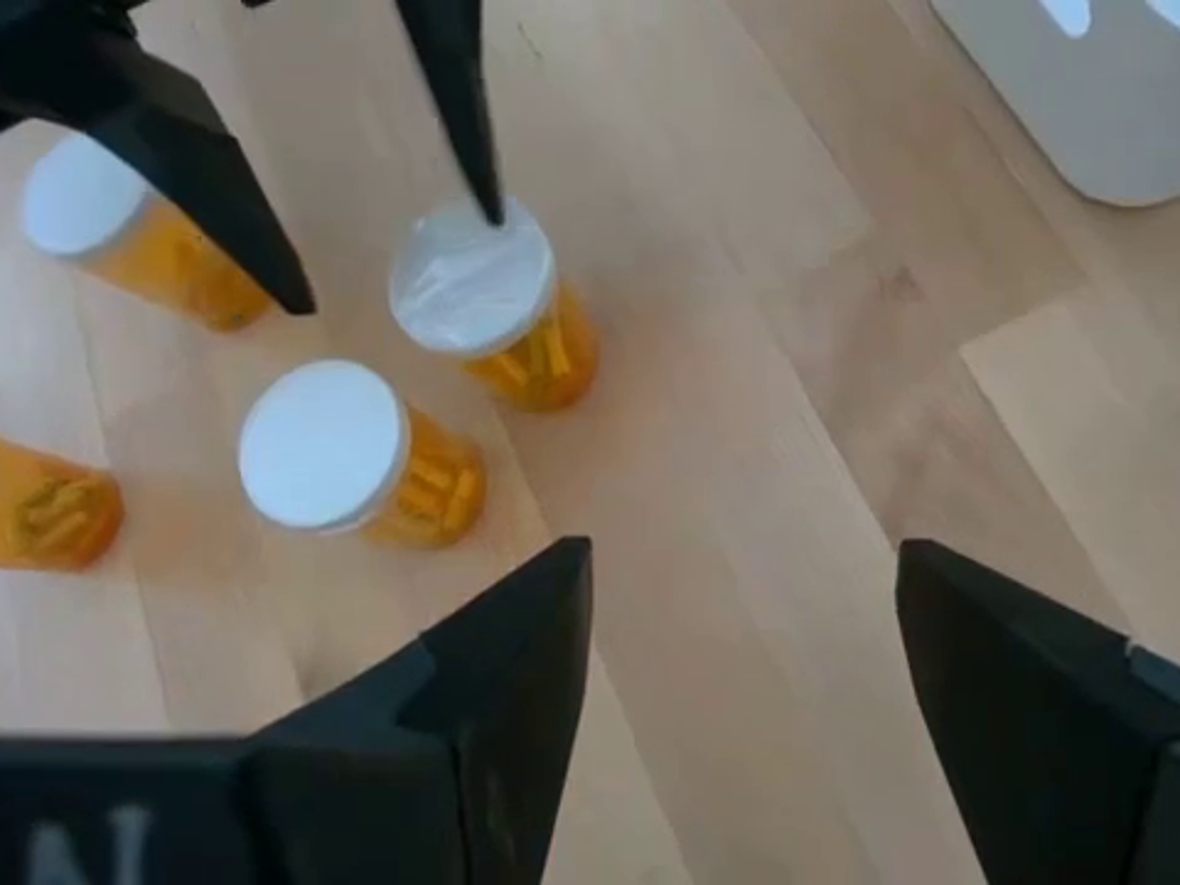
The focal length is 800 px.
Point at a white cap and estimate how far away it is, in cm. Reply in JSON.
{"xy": [325, 431], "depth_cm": 21.1}
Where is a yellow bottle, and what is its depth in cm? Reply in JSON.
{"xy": [485, 306], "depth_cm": 20.8}
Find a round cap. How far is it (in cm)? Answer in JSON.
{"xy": [87, 192], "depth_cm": 25.1}
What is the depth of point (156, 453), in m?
0.300
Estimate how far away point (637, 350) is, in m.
0.276
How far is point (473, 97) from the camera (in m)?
0.188
